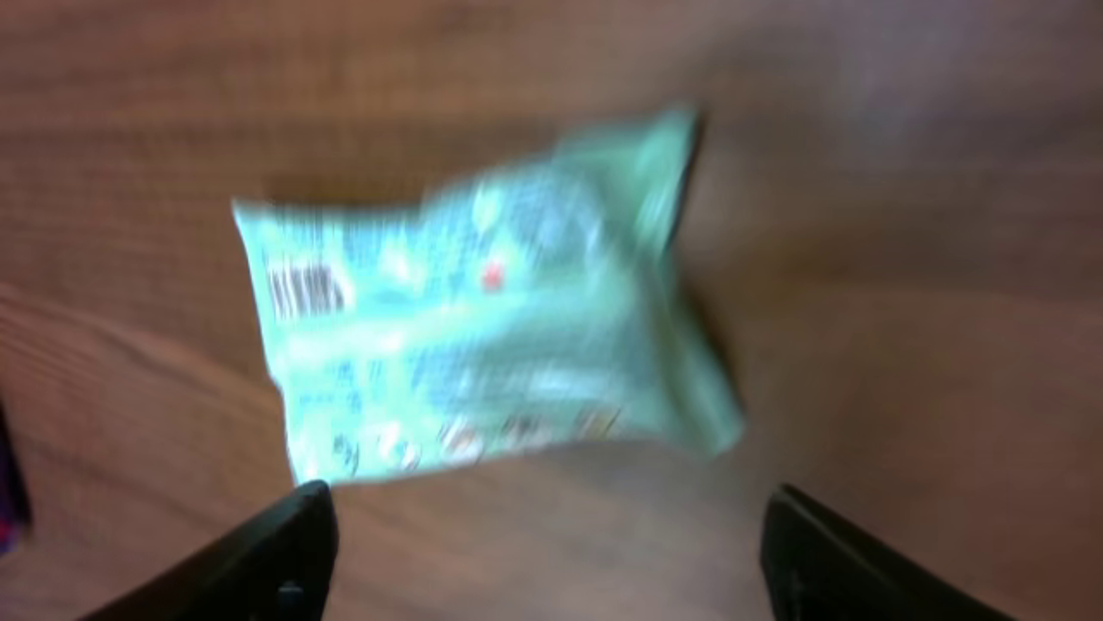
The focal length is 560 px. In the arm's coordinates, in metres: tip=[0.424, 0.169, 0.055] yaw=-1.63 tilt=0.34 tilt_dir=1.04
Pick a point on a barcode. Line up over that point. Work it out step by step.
Barcode: at (304, 285)
Where the gripper would land: (607, 392)
Gap right in the image ≈ -0.087 m
Gap up in the image ≈ 0.023 m
Image right, in the arm's axes = (cos(yaw), sin(yaw)) = (cos(-1.63), sin(-1.63)) = (-0.059, -0.998)
Image up, in the arm's axes = (-sin(yaw), cos(yaw)) = (0.998, -0.059)
Move = gap right × image right + gap up × image up = -0.087 × (-0.059, -0.998) + 0.023 × (0.998, -0.059) = (0.028, 0.085) m
New position = tip + move = (0.424, 0.169) + (0.028, 0.085) = (0.452, 0.254) m
Length of the move = √(0.028² + 0.085²) = 0.089 m
Lined up already (within 0.02 m)? 0.089 ≥ 0.02, so no
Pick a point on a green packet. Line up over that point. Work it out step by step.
Green packet: at (479, 333)
Where the gripper would land: (607, 392)
Gap right in the image ≈ -0.032 m
Gap up in the image ≈ 0.014 m
Image right, in the arm's axes = (cos(yaw), sin(yaw)) = (cos(-1.63), sin(-1.63)) = (-0.059, -0.998)
Image up, in the arm's axes = (-sin(yaw), cos(yaw)) = (0.998, -0.059)
Move = gap right × image right + gap up × image up = -0.032 × (-0.059, -0.998) + 0.014 × (0.998, -0.059) = (0.016, 0.031) m
New position = tip + move = (0.424, 0.169) + (0.016, 0.031) = (0.440, 0.200) m
Length of the move = √(0.016² + 0.031²) = 0.035 m
Lined up already (within 0.02 m)? 0.035 ≥ 0.02, so no
